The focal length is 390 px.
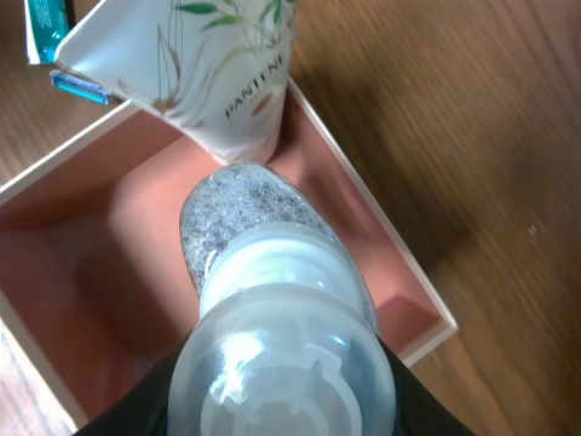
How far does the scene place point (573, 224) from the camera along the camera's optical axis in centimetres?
30.4

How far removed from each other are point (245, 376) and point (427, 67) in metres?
0.30

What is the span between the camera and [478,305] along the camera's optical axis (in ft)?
0.98

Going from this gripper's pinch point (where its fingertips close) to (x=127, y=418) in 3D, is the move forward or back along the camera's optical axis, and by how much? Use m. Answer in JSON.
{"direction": "back", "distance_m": 0.036}

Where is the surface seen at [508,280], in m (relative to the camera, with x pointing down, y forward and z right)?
(0.047, 0.301, 0.165)

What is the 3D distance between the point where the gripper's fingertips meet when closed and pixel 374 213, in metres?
0.13

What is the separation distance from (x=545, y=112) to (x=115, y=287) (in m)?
0.35

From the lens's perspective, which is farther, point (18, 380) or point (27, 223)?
point (18, 380)

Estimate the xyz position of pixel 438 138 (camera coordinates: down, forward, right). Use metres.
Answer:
(-0.060, 0.299, 0.112)

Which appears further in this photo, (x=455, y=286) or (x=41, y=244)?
(x=455, y=286)

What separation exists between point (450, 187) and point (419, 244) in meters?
0.05

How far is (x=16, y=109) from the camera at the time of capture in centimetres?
28.0

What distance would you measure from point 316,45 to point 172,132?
126 millimetres

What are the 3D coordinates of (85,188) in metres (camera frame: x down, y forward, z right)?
(-0.019, 0.250, -0.133)

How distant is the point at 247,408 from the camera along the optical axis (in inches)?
2.40

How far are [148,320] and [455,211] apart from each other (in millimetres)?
242

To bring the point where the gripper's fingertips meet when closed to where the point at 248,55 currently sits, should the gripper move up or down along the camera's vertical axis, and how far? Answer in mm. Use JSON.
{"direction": "up", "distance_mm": 90}

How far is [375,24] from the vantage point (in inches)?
11.71

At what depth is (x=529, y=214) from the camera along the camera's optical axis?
303mm

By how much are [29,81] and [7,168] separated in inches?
2.61

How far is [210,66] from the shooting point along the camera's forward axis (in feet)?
0.39

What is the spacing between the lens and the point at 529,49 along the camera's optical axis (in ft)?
1.00

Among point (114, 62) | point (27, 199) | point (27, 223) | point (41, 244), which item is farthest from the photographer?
point (41, 244)

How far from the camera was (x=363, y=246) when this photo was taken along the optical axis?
0.29m

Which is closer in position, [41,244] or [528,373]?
[41,244]

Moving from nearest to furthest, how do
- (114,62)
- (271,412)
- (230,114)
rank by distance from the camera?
1. (271,412)
2. (114,62)
3. (230,114)

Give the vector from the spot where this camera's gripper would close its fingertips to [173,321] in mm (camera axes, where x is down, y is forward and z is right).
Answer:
(41, 190, -82)
